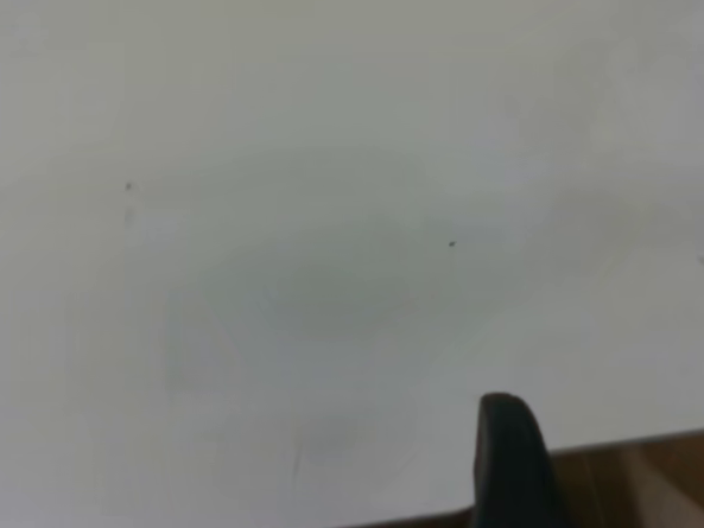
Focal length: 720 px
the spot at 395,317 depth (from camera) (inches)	17
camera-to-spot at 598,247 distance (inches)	18
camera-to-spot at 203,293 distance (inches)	17
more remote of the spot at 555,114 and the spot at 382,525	spot at 555,114
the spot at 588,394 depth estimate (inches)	16
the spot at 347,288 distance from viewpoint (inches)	17
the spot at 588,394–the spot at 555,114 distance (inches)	8
